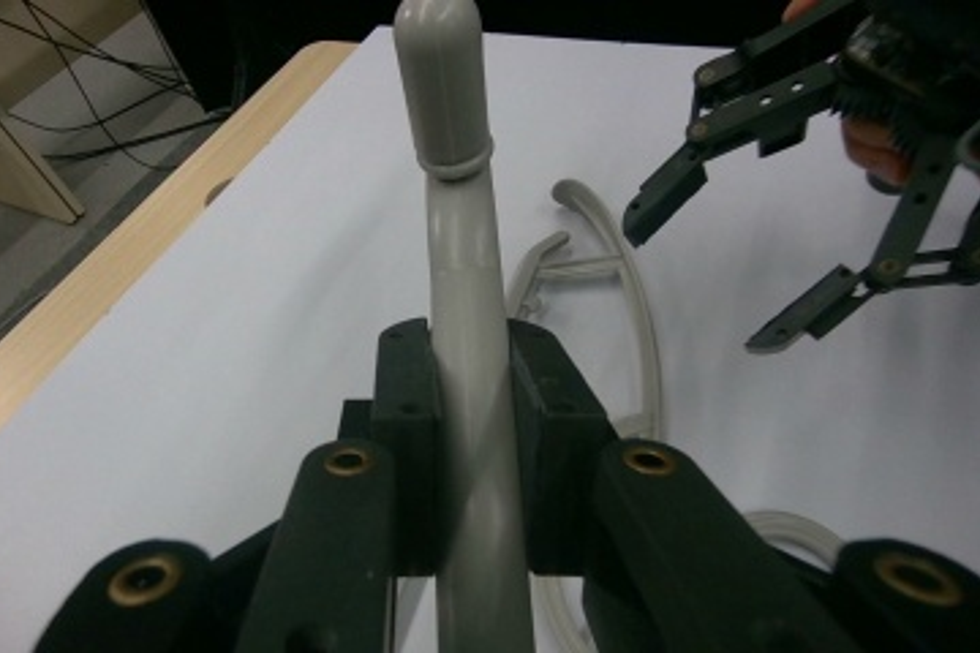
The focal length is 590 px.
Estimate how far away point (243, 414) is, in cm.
35.1
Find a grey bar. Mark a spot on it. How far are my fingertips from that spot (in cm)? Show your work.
Where the fingertips would meet: at (464, 366), depth: about 11.4 cm
Grey bar: at (469, 338), depth: about 9.8 cm
Ahead = object depth - fingertip depth = 9.8 - 11.4 = -1.6 cm
Right of the fingertips: about 0.0 cm
Down from the fingertips: about -0.6 cm
Distance = sqrt(ahead^2 + right^2 + down^2) = sqrt((-1.6)^2 + 0.0^2 + (-0.6)^2) = 1.7 cm
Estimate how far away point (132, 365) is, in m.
0.391
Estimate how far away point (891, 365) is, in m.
0.294
